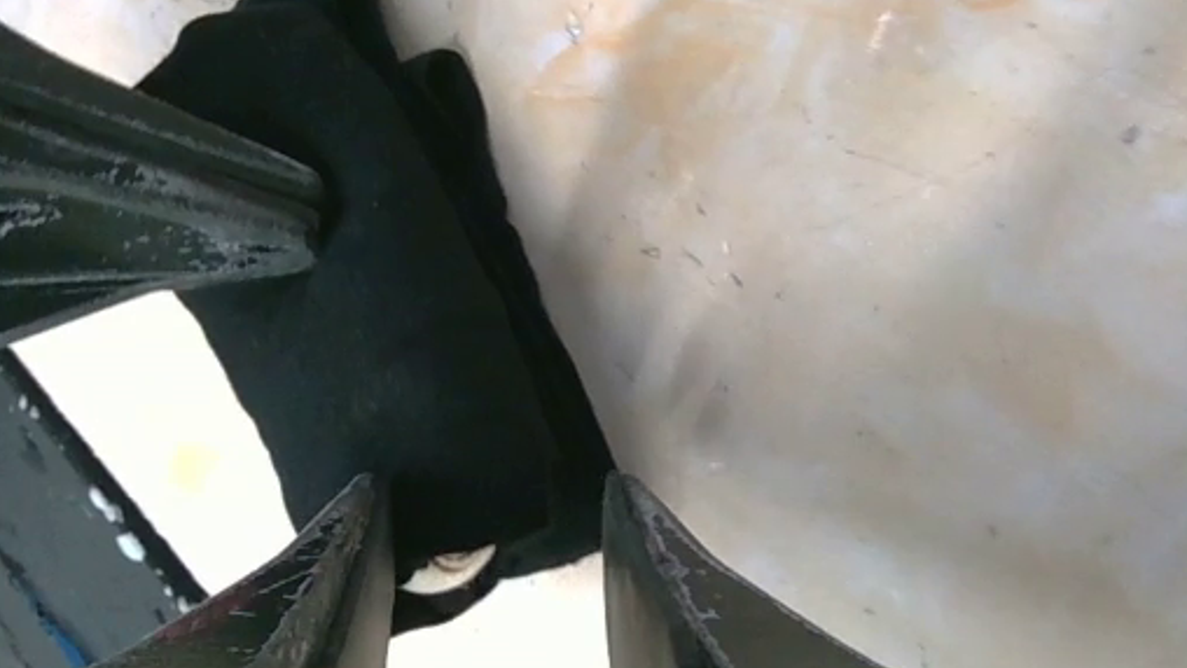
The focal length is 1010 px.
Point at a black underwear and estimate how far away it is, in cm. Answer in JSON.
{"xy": [379, 325], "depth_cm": 14.6}
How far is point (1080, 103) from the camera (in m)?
0.11
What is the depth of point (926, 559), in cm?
13.5
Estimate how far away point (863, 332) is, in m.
0.13
